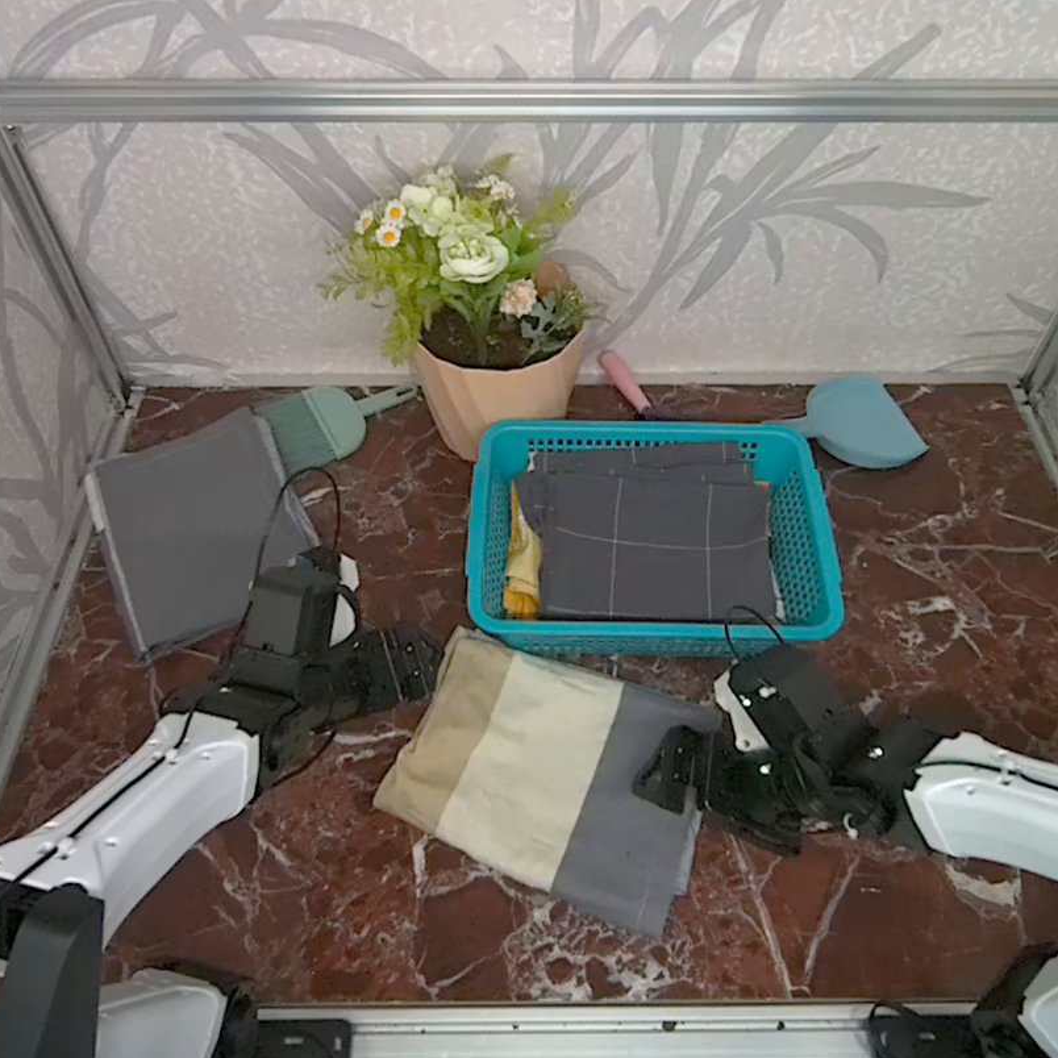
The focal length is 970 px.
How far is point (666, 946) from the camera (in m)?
0.814
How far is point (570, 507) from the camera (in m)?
1.041
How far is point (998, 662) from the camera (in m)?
0.986
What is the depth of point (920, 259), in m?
1.150
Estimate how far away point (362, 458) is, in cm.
116.6
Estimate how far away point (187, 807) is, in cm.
55.1
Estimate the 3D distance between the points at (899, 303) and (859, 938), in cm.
73.1
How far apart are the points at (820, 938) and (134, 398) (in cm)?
99.9
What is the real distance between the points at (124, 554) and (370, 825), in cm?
41.0
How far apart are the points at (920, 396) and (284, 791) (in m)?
0.885
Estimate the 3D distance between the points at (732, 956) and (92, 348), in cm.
96.9
